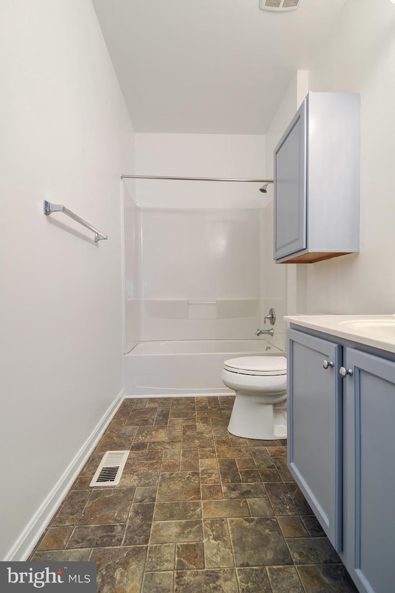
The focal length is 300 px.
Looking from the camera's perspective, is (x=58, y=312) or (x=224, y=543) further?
(x=58, y=312)

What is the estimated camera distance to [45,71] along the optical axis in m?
1.15

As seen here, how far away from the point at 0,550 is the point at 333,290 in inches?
72.5

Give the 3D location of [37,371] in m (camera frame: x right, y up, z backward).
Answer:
(-0.58, -0.27, -1.09)

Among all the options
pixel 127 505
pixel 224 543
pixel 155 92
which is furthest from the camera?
pixel 155 92

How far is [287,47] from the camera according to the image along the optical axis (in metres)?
2.02

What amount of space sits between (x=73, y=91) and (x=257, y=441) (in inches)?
82.7

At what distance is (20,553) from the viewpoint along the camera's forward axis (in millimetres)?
951

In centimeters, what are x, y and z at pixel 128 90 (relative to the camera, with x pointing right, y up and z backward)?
(-57, 170, -248)

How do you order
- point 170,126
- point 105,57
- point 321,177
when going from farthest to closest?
point 170,126, point 105,57, point 321,177

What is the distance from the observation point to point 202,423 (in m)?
2.00

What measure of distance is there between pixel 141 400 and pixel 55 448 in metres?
1.28

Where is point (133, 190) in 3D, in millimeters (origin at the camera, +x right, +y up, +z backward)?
(-664, 1096, -3080)

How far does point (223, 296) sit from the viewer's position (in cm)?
338

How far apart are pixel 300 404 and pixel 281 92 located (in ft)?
8.37

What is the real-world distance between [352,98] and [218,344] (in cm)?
232

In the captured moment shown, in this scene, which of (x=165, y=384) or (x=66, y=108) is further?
(x=165, y=384)

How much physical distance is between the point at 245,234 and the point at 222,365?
1581 millimetres

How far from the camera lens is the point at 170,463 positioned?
5.03 ft

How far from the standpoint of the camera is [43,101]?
3.72 feet

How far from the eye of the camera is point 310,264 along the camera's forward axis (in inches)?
83.4

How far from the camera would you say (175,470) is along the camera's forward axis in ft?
4.83

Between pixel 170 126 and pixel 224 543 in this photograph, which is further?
pixel 170 126
